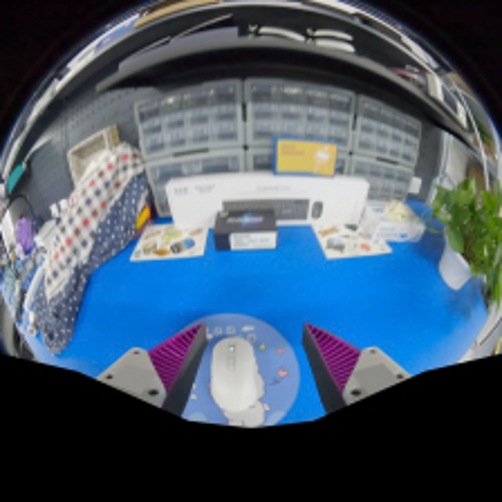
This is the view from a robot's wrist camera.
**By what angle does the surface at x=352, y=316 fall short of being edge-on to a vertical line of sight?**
Roughly 90°.

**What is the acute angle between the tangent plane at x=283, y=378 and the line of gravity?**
Roughly 89°.

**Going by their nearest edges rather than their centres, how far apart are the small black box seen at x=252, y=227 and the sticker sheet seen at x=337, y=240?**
Roughly 111 millimetres.

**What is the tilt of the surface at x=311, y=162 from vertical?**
Roughly 1°.

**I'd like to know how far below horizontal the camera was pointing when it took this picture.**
Roughly 43°.

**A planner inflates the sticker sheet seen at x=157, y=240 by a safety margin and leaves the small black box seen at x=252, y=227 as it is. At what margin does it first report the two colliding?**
Roughly 35 millimetres.

